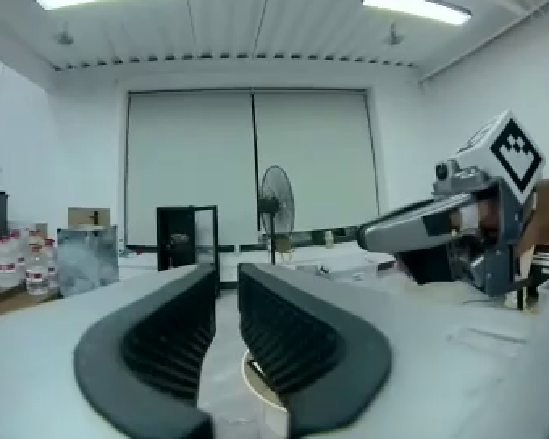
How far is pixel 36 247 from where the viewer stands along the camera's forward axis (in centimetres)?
193.3

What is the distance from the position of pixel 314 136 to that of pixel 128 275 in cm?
309.2

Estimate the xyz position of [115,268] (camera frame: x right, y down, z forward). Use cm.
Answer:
(-184.7, 68.3, 260.7)

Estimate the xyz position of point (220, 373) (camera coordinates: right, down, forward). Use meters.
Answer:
(-0.324, 1.057, 1.581)

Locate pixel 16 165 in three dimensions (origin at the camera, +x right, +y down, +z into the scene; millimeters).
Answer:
(-3617, -510, 2274)

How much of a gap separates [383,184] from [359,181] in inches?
14.04

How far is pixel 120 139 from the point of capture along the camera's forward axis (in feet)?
8.61

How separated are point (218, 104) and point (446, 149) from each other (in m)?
3.62

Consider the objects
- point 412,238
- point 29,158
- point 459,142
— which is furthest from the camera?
point 459,142

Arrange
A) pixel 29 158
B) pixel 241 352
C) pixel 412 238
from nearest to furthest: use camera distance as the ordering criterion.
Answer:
pixel 412 238
pixel 241 352
pixel 29 158

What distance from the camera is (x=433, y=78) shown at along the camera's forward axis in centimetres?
332.9

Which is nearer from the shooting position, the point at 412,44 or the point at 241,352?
the point at 241,352

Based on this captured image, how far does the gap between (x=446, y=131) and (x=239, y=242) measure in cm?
360.5

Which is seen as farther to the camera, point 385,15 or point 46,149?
point 46,149

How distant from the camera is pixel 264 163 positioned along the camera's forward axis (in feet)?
10.51

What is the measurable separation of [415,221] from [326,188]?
3.34 m

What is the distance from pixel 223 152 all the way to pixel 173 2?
191.2 centimetres

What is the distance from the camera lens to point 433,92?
3.43 meters

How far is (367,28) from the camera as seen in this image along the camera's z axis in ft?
7.26

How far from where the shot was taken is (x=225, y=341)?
198.0cm

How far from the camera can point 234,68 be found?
275.4cm

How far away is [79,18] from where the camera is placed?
1349 millimetres
